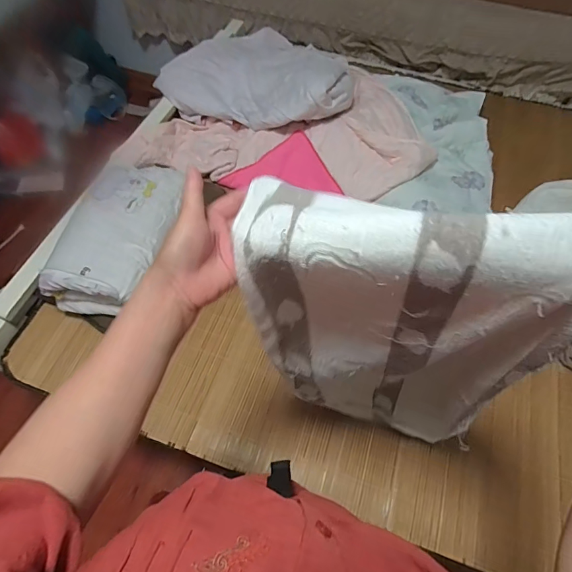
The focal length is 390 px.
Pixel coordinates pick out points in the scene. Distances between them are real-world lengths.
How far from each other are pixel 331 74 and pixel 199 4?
789 mm

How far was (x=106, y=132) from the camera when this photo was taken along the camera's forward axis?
1.754 meters

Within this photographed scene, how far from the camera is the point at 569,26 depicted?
45.63 inches

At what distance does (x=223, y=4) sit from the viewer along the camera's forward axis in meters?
1.470

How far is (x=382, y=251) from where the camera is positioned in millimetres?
308

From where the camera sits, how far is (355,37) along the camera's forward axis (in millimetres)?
1411

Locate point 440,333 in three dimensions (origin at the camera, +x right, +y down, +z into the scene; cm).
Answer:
(15.2, 4.7, 38.4)

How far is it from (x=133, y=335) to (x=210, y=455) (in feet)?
1.924

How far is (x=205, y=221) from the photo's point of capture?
0.368 meters

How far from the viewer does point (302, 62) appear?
114.3 centimetres

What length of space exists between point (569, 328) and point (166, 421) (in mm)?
789

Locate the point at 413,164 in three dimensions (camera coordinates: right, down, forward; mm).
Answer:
(352, -334, 1073)

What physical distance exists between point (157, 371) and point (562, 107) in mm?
1631

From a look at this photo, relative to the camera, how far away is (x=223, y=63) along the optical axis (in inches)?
51.45

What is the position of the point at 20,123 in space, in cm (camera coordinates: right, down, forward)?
(-107.9, -66.1, 158.4)

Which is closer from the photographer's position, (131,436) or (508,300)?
(508,300)

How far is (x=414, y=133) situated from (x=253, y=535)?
112.4cm

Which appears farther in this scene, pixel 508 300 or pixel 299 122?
pixel 299 122

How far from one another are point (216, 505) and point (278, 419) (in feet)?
2.012

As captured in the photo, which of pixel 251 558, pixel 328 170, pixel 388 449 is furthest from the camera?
pixel 328 170

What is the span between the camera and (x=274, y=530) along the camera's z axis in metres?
0.261

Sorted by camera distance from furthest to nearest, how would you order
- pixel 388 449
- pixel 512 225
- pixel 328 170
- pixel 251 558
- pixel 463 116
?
pixel 463 116, pixel 328 170, pixel 388 449, pixel 512 225, pixel 251 558

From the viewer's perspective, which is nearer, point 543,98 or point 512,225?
point 512,225
